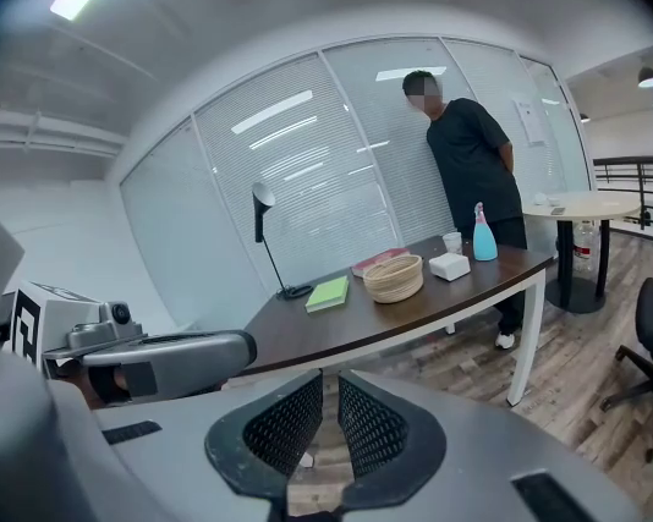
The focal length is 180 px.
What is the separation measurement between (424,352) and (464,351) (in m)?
0.272

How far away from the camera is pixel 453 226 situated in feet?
3.939

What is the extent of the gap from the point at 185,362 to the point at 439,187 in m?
1.513

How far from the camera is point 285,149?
3.846 ft

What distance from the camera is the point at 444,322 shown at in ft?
1.288

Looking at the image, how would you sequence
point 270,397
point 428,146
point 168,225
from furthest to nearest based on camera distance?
point 168,225 > point 428,146 > point 270,397

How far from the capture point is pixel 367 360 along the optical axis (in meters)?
1.290

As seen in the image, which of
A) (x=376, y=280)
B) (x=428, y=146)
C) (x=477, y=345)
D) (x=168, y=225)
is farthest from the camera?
(x=168, y=225)

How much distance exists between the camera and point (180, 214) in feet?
4.129

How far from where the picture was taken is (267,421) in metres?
0.057

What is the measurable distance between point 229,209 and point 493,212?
1.631 metres

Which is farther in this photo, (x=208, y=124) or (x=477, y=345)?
(x=208, y=124)

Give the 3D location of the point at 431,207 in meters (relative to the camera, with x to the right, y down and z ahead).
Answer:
(0.735, -0.393, 1.191)

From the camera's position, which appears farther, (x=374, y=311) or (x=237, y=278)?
(x=237, y=278)

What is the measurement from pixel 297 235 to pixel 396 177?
30.99 inches

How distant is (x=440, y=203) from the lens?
1.181m

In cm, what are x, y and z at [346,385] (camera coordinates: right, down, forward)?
(1.1, 6.9, 8.8)

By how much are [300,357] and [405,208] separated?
1.164 m

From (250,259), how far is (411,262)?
111.0 centimetres

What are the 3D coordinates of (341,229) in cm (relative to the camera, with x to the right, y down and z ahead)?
(10.4, -21.8, 125.3)

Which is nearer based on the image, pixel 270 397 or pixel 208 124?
pixel 270 397

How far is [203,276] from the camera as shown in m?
1.347

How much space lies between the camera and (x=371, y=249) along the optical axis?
126.6 centimetres
